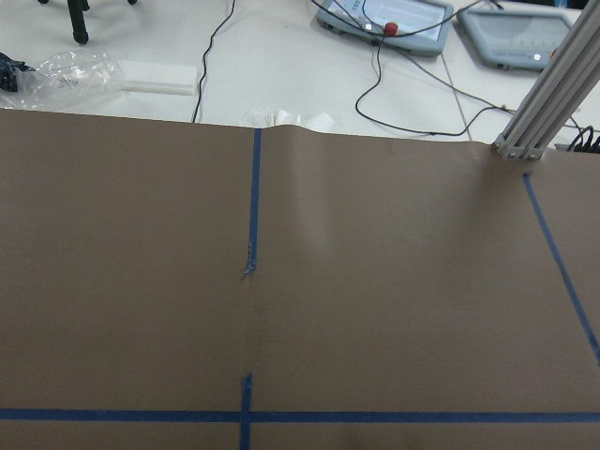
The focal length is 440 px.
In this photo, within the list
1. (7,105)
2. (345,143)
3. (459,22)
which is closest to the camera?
(345,143)

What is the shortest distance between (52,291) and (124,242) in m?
0.089

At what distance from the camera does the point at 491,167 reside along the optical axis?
25.66 inches

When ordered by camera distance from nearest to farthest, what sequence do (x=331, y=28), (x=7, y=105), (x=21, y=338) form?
(x=21, y=338)
(x=7, y=105)
(x=331, y=28)

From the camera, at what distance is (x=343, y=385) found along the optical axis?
0.446m

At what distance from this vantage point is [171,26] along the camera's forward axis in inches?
36.72

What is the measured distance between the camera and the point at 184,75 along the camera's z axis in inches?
33.22

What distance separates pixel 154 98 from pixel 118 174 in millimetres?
288

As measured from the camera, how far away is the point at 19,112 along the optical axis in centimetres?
60.7

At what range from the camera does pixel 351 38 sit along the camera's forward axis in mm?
985

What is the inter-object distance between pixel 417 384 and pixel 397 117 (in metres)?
0.551

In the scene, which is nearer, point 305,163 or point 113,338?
point 113,338

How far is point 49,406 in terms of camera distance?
40.5 cm

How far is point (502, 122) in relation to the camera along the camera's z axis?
2.880 feet

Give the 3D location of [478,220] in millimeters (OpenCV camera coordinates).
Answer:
(241, -9, 590)

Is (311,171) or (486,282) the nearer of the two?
(486,282)

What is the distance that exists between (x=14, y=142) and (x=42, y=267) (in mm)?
207

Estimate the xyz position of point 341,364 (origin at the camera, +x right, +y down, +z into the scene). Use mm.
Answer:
(43, 144, 459)

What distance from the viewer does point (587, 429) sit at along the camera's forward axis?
1.469ft

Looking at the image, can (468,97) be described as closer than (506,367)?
No

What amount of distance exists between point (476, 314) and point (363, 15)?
757 millimetres

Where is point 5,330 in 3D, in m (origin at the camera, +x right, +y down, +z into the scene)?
(-0.299, 0.104, 0.439)

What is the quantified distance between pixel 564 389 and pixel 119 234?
1.736 feet
